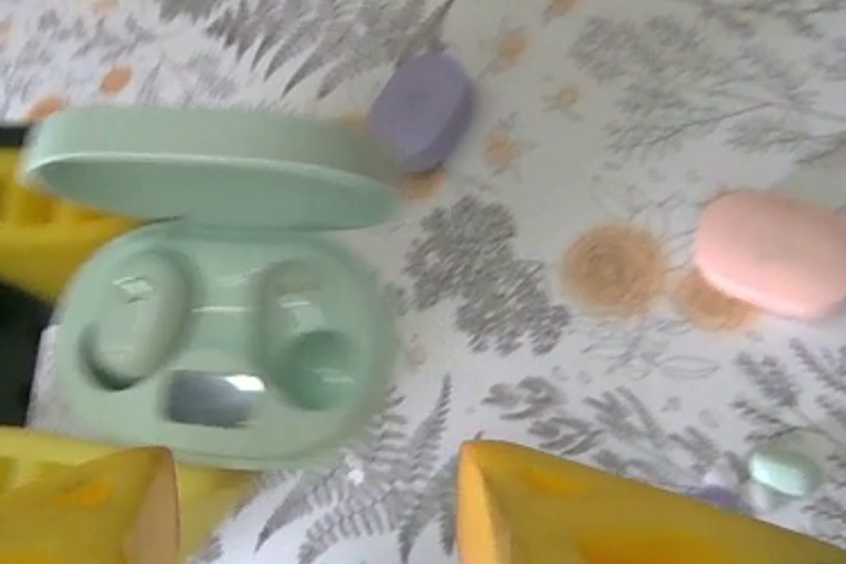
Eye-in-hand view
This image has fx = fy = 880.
Q1. Hit the pink case @ (788, 256) sideways toward the nearest side edge of the frame. Which way is that, right or left?
A1. right

Q2. If the loose earbud @ (788, 470) is the target, which direction of camera turn would worsen the aim, left or right?
A2. left

